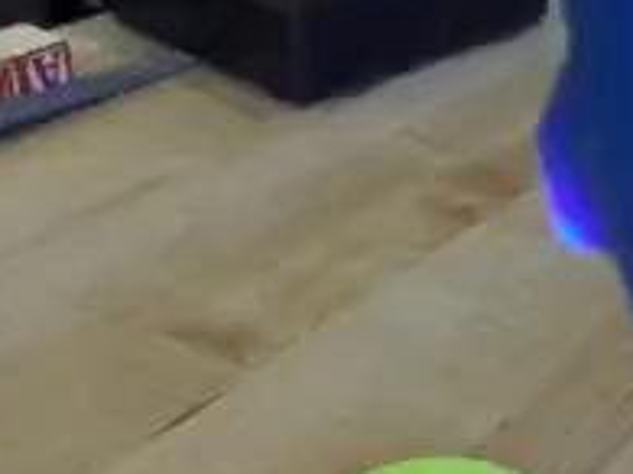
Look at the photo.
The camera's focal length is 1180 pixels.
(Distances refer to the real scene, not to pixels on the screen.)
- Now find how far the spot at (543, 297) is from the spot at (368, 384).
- 10.0 cm
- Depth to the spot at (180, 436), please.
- 43.7 cm
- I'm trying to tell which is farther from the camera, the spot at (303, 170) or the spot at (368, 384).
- the spot at (303, 170)
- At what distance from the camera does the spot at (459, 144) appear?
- 64.3 cm
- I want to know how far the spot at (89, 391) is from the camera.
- 46.0 cm
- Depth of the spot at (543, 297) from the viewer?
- 51.4 cm
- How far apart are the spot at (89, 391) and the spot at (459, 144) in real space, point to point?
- 26.5 cm
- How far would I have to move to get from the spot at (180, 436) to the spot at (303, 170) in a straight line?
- 21.0 cm
